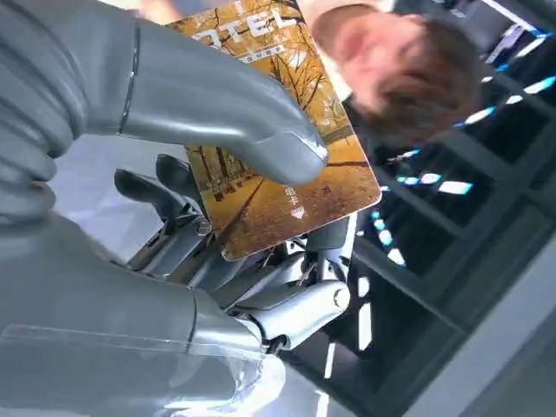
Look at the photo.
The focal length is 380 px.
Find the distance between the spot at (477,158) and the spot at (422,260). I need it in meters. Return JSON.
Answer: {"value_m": 1.037}
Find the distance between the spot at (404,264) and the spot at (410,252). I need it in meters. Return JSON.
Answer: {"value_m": 0.129}
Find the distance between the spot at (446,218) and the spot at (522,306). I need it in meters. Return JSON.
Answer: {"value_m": 0.936}
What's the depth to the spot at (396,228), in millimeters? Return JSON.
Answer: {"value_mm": 3455}
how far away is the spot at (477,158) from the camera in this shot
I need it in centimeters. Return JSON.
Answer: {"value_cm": 318.9}
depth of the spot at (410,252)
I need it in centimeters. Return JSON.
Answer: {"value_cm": 341.6}
